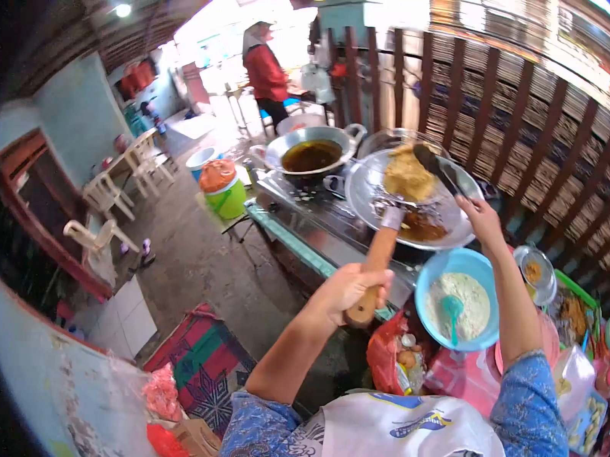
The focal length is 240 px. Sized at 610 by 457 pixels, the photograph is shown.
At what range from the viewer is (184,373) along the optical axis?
1.234 m

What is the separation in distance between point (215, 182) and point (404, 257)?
0.901 m

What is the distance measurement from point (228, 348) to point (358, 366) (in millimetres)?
819

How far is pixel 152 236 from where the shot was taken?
221.0 cm

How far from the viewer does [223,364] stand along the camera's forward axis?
124.4 centimetres

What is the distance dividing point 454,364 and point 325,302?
0.482m

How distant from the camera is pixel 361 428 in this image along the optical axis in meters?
0.190

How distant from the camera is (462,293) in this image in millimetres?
530

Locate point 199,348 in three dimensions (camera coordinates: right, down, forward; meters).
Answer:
(-0.743, 0.796, 1.329)

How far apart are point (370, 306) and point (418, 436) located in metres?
0.172

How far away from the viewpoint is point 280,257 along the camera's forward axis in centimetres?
119.1

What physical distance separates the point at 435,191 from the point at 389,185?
0.121 metres

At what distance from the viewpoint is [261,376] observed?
10.92 inches

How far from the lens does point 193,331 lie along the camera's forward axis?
141.6 cm

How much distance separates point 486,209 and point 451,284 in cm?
33.3

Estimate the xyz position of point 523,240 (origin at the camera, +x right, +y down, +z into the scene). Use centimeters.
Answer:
(118.1, 5.3, 86.1)

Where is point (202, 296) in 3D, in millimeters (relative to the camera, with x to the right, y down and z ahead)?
(-782, 499, 1595)

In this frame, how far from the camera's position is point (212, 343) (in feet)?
4.439
